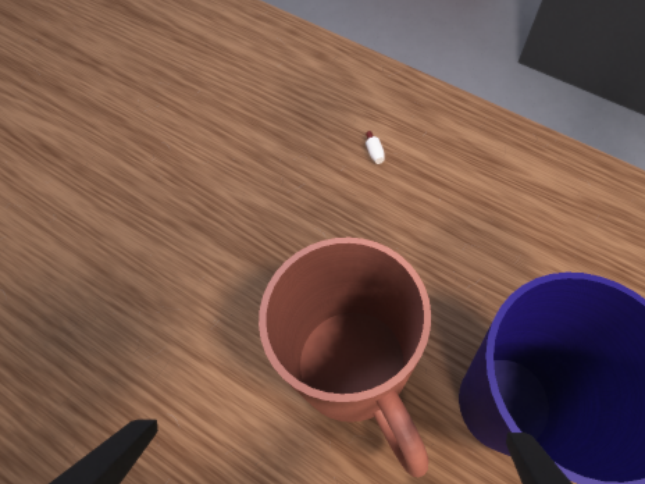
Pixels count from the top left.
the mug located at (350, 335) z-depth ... 0.265 meters.
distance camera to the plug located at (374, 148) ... 0.330 meters.
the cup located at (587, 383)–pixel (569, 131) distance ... 1.611 meters.
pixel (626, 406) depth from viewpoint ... 0.166 meters.
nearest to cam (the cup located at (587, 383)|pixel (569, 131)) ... The cup located at (587, 383).
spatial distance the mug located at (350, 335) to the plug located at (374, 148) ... 0.155 meters.
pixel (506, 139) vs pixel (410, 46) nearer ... Pixel (506, 139).
